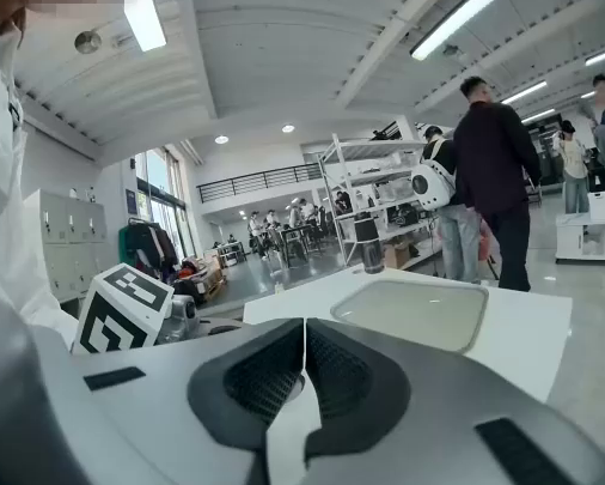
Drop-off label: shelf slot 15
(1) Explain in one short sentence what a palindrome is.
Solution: A palindrome is a word or phrase that reads the same forwards and backwards.
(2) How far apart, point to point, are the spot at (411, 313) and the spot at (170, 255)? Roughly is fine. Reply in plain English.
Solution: Going straight from the spot at (411, 313) to the spot at (170, 255) covers 3.7 metres.
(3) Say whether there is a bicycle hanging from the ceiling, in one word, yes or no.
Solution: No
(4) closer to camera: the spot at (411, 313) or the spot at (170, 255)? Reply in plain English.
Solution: Of the spot at (411, 313) and the spot at (170, 255), the shallower in depth is the spot at (411, 313).
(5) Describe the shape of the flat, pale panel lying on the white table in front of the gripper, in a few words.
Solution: Rectangle with rounded corners
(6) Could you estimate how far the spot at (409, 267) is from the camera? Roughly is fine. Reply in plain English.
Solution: The picture puts the spot at (409, 267) at a depth of 2.4 metres.
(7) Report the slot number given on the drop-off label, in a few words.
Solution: Slot 15
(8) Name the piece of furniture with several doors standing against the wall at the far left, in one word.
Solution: Lockers
